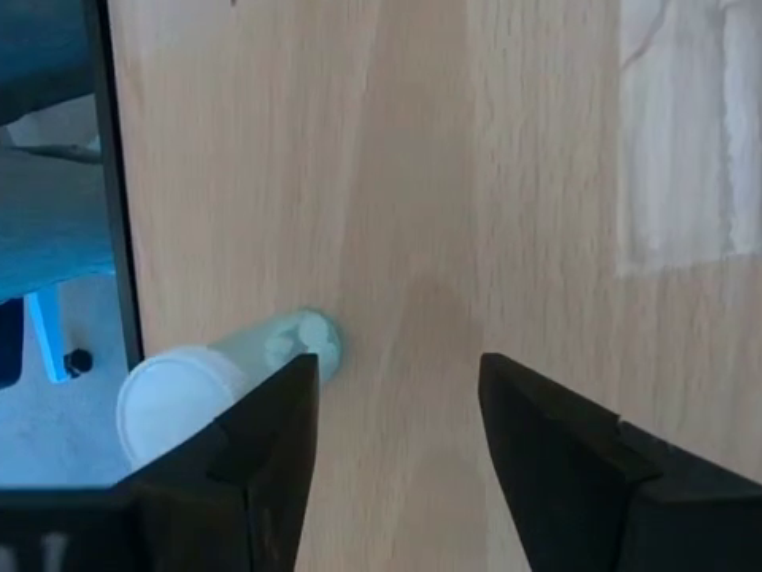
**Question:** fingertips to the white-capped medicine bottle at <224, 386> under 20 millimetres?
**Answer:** No

